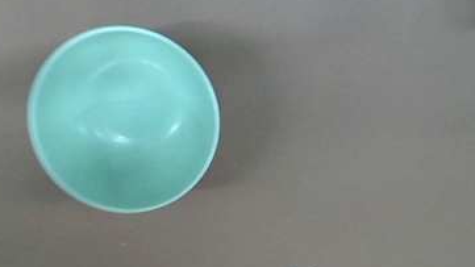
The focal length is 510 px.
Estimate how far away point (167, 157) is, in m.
0.40
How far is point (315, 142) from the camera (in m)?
0.40
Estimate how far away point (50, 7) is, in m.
0.39
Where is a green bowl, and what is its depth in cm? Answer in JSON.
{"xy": [123, 105], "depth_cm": 40.3}
